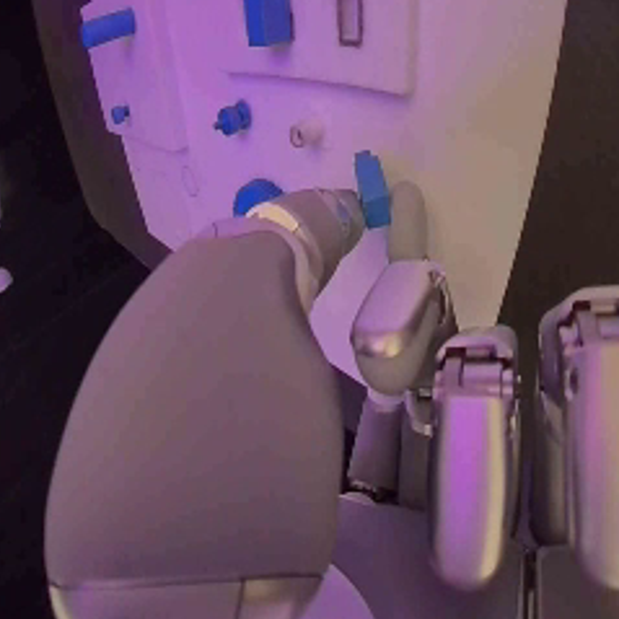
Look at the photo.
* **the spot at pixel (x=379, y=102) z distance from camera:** 139 millimeters
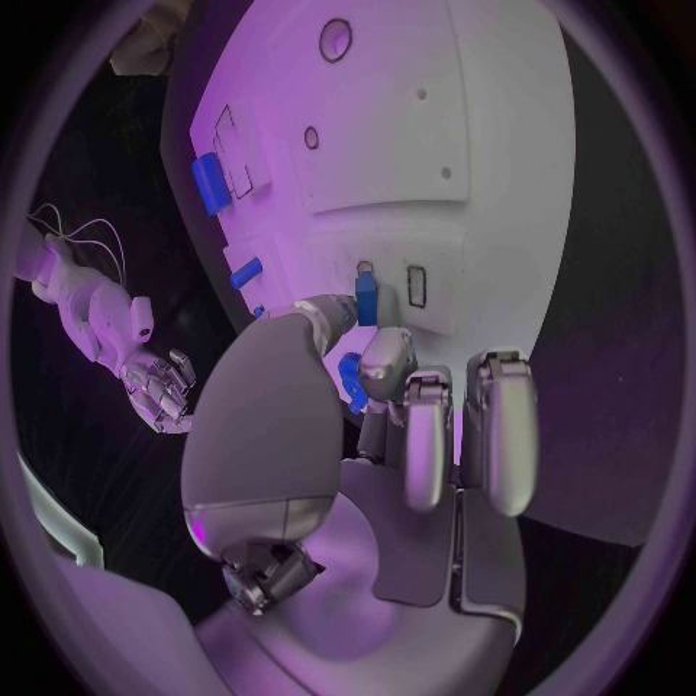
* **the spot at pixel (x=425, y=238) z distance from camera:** 96 millimeters
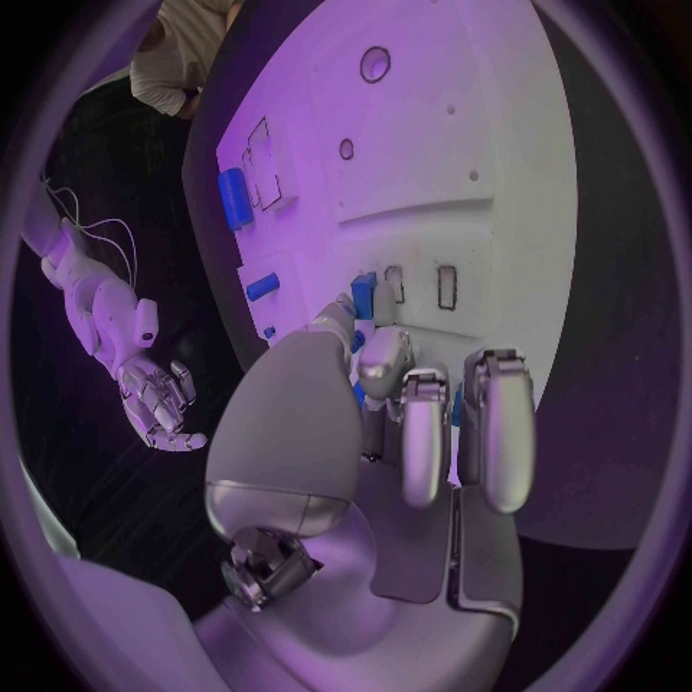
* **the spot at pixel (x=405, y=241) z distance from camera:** 118 millimeters
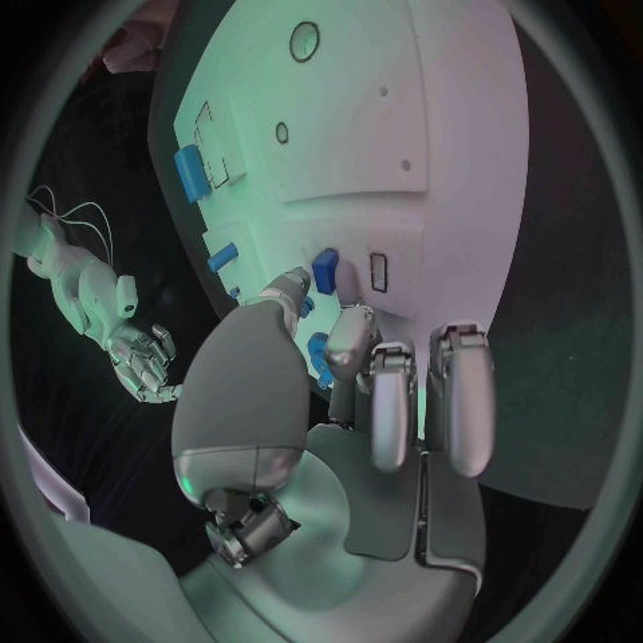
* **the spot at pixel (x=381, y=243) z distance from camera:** 103 millimeters
